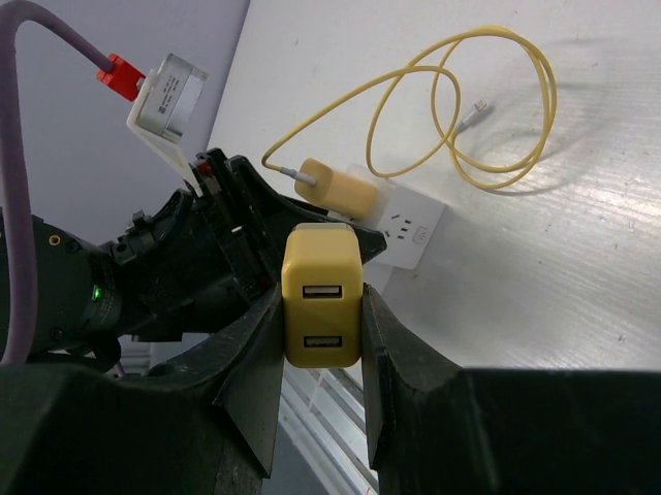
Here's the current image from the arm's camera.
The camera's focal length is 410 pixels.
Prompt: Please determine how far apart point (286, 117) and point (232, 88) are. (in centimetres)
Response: Straight line: 22.3 cm.

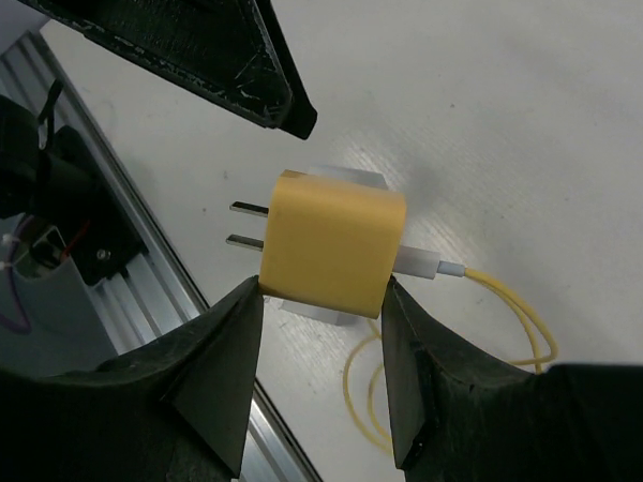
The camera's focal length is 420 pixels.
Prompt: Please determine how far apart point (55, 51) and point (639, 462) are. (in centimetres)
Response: Straight line: 69.5 cm.

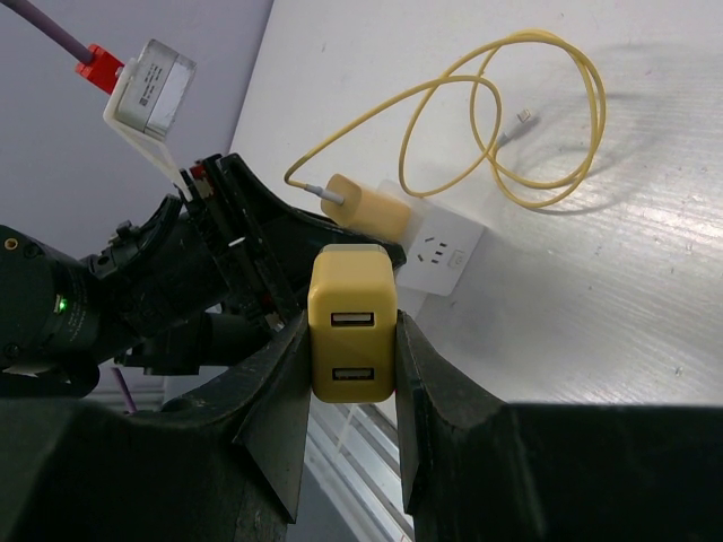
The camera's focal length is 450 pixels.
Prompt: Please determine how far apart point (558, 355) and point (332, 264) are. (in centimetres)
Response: Straight line: 18.2 cm.

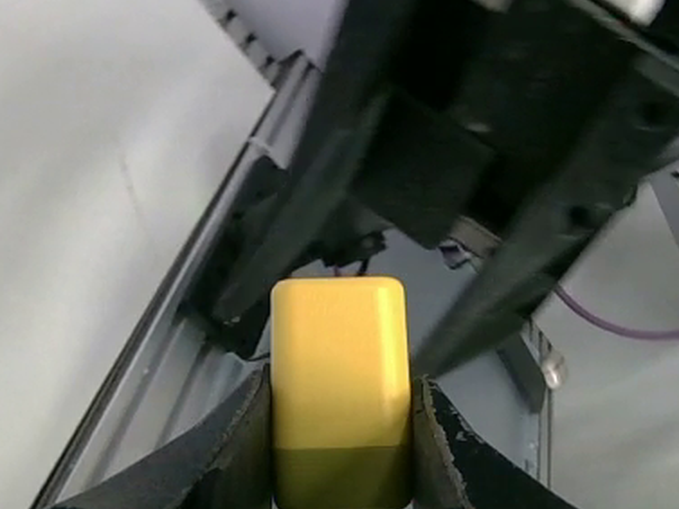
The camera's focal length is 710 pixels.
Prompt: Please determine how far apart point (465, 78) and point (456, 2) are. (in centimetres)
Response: Straight line: 2.2 cm.

